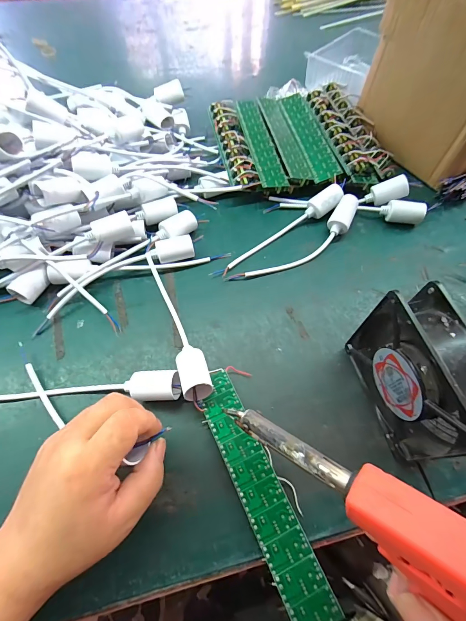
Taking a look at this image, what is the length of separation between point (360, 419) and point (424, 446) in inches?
2.28

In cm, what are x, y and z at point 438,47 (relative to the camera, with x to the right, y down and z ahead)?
(24.4, -31.2, 37.0)

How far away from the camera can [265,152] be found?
45.6cm

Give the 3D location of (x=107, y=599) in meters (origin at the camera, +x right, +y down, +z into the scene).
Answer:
(-0.097, 0.223, 0.241)

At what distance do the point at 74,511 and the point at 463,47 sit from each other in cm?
56.8

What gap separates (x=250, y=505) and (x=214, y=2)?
1063 mm

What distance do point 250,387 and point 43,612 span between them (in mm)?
234

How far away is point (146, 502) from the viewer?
21.4cm

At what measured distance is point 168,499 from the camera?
274 mm

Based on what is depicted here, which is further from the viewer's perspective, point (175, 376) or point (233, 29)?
point (233, 29)

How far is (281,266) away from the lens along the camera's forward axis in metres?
0.39

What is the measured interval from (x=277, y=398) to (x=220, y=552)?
5.39 inches

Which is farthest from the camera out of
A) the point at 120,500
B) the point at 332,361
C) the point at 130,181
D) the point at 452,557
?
the point at 130,181

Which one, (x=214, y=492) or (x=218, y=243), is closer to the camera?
(x=214, y=492)

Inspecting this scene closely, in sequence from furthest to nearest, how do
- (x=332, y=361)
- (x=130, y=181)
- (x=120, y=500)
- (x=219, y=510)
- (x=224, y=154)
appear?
(x=224, y=154) → (x=130, y=181) → (x=332, y=361) → (x=219, y=510) → (x=120, y=500)

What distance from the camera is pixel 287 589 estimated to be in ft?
0.77

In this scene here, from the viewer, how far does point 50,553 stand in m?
0.18

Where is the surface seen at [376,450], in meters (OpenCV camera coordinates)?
(0.134, 0.132, 0.293)

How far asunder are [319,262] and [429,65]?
27.8 centimetres

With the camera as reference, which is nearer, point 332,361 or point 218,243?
point 332,361

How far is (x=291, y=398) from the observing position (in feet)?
1.04

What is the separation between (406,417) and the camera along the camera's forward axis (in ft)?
0.85

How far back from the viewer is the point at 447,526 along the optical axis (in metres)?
0.14
